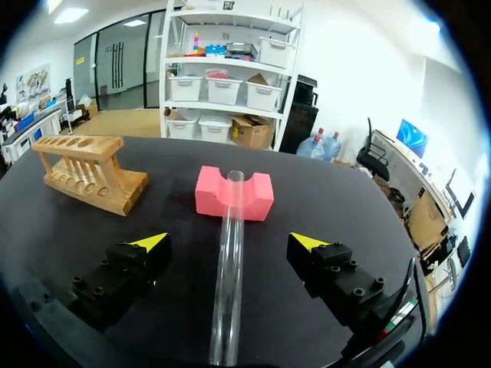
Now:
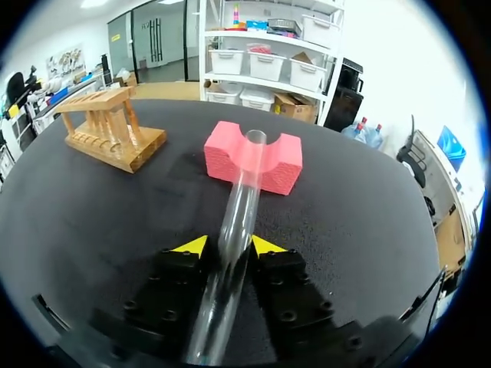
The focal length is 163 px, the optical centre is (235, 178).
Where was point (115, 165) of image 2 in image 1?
[105, 209]
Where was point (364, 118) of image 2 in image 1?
[321, 129]
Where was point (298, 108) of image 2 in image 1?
[255, 129]
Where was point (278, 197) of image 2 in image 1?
[256, 223]
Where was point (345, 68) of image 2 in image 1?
[300, 84]
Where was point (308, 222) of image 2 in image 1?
[284, 238]
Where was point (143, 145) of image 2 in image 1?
[131, 189]
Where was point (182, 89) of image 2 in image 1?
[142, 117]
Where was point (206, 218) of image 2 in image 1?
[203, 250]
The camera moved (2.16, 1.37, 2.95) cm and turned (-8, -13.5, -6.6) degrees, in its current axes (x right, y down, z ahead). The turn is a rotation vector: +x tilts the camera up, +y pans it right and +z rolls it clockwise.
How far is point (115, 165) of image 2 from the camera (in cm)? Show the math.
Same point in image 1: (105, 209)
Lens distortion: too large to triangulate
Depth ≈ 15.4 cm
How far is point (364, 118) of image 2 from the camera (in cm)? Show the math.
Same point in image 1: (321, 129)
Lens distortion: too large to triangulate
Depth ≈ 124.8 cm
